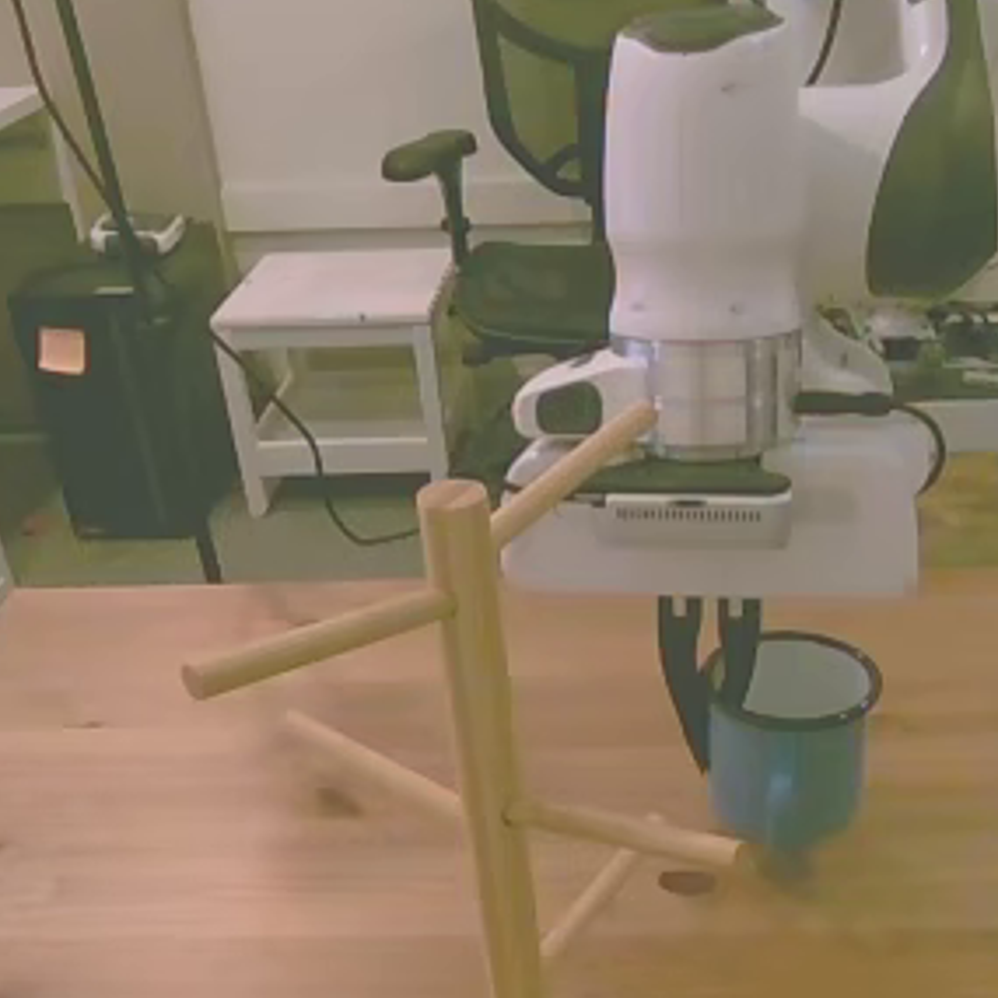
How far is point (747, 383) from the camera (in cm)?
59.5
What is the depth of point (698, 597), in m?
0.665
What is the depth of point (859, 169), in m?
0.620
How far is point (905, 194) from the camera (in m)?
0.616
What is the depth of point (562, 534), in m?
0.656
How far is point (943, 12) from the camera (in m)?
0.653
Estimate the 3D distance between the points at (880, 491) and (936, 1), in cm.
24.3
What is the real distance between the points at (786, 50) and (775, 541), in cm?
20.9
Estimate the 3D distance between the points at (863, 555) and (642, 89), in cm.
22.4
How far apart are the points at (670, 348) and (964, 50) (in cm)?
21.3
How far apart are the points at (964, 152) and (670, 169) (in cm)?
14.5
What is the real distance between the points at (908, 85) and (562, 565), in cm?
27.4
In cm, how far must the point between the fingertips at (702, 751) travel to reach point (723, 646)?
6.6
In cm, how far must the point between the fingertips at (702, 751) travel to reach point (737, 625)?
7.8
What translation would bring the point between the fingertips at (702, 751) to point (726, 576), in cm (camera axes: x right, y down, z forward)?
0.8, -8.6, -5.9
